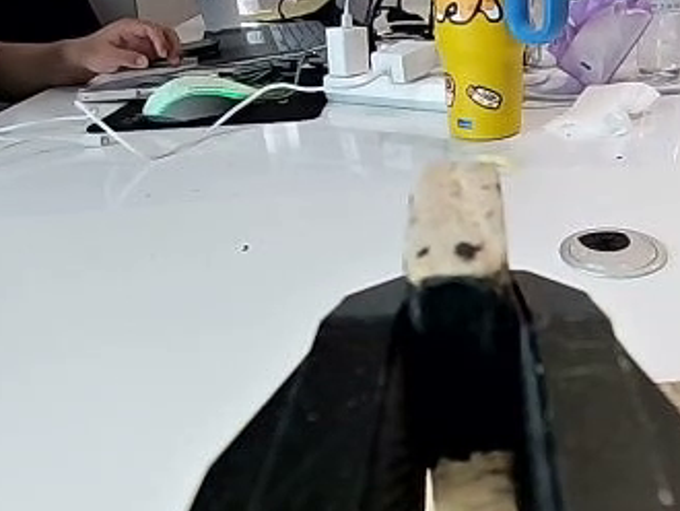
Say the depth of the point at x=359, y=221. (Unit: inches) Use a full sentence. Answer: The estimated depth of the point at x=359, y=221 from the camera is 16.0 in.
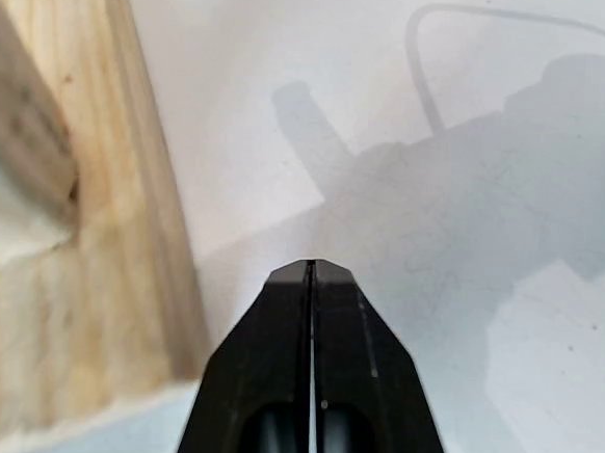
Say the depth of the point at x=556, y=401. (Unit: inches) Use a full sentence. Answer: The estimated depth of the point at x=556, y=401 from the camera is 3.6 in.
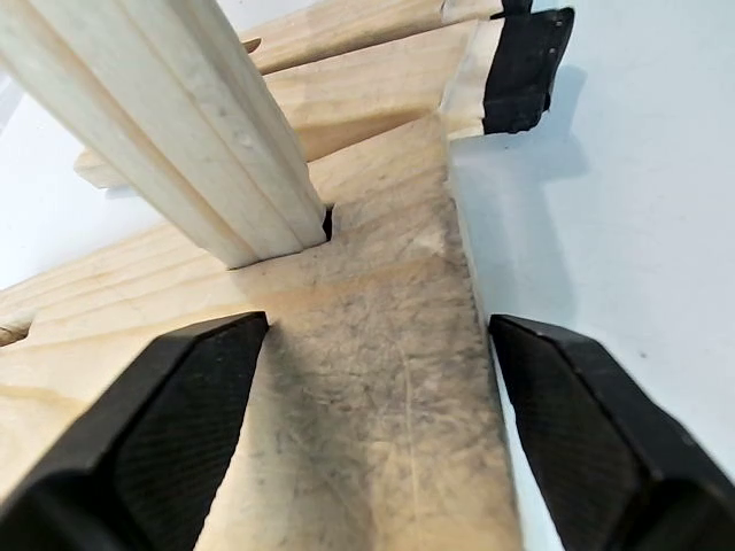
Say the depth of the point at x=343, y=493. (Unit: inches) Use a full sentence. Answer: The estimated depth of the point at x=343, y=493 from the camera is 3.1 in.
